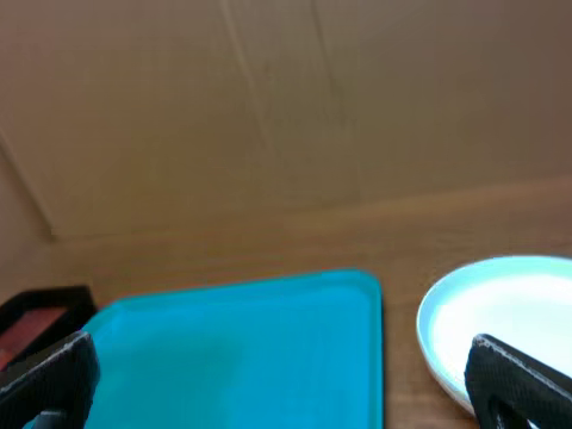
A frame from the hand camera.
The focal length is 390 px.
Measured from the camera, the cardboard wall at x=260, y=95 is 64.2 centimeters away.
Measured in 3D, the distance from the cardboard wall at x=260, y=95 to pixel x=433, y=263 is 38.2 centimeters.
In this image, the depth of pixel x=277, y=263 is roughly 56.7 centimeters.
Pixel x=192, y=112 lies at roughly 69.9 centimeters from the camera.
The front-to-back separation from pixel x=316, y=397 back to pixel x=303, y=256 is 22.4 centimeters.
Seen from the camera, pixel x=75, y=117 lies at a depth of 79.7 centimeters.
